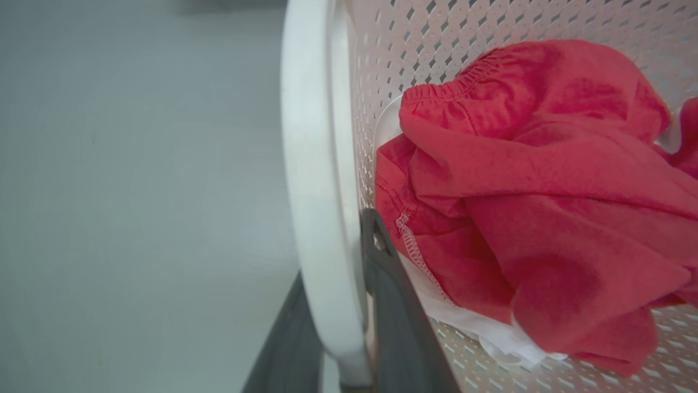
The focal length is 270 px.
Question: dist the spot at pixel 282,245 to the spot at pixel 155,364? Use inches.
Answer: around 6.0 inches

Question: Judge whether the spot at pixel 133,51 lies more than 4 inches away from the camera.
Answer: yes

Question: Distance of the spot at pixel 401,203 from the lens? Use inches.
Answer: around 6.4 inches

